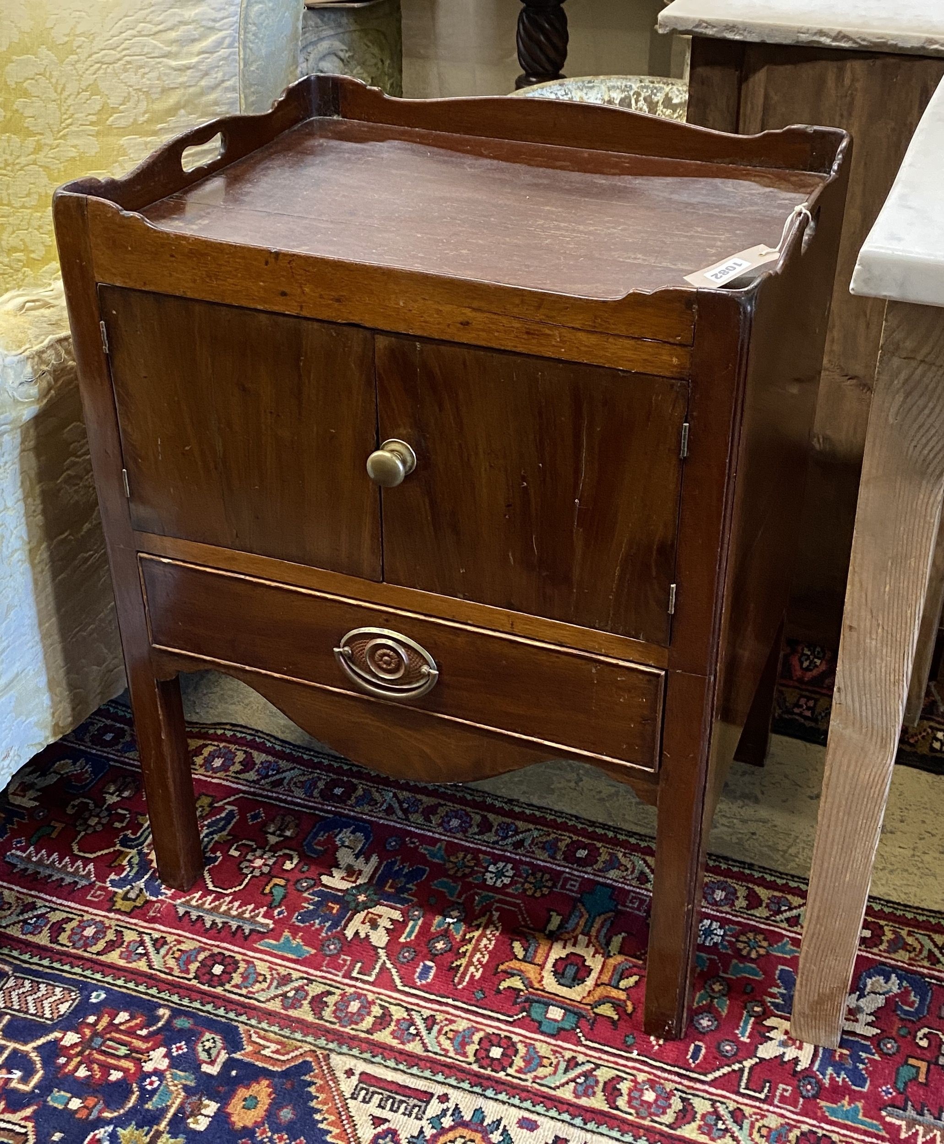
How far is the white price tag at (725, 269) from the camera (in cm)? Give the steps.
Endpoints: (692, 286), (776, 249)
Physical span ~ 6.6 cm
Span in the image = sqrt((776 - 692)**2 + (286 - 249)**2) = 92 px
Focal length ~ 1300 px
Depth = focal length * physical span / span in the image = 1300 * 6.6 / 92 = 93.3 cm
